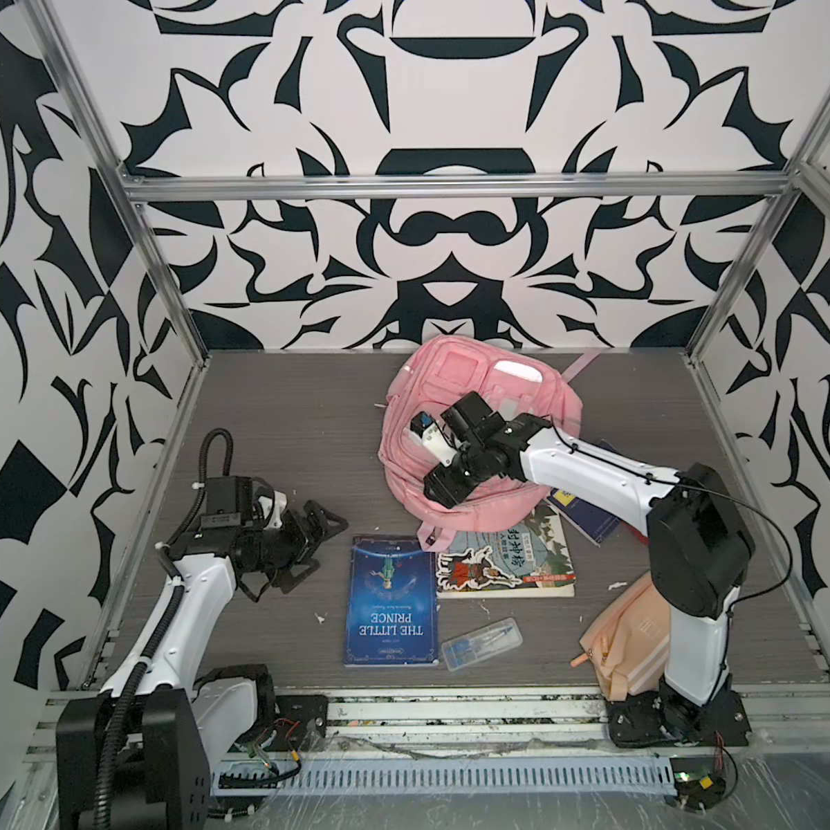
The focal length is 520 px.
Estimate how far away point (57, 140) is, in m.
0.812
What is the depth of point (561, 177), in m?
0.974
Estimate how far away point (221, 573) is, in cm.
57.2
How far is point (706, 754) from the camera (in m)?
0.735
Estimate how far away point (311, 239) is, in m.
1.071
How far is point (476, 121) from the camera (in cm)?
88.9
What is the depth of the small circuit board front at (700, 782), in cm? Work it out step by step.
Physical span ≈ 6.6 cm
Opposite edges: (674, 782), (725, 782)
Apparent span = 725 - 674 = 51 px
Depth = focal length × physical span / apparent span = 520 × 6.6 / 51 = 67.3 cm
